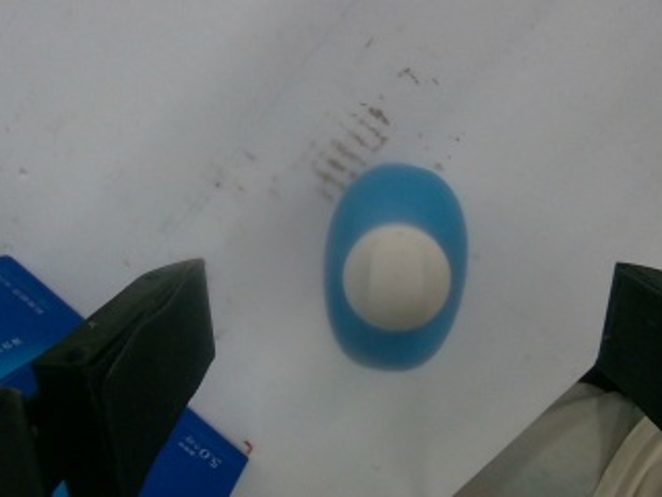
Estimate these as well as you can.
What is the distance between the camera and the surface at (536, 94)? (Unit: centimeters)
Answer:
29.2 centimeters.
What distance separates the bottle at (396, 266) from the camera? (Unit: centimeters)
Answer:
12.8 centimeters.
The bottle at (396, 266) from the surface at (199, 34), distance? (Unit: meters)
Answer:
0.264 meters.
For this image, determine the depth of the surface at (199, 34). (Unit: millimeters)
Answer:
314 millimeters.
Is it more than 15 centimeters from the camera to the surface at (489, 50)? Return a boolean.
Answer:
True
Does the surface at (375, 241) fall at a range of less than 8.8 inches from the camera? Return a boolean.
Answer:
True
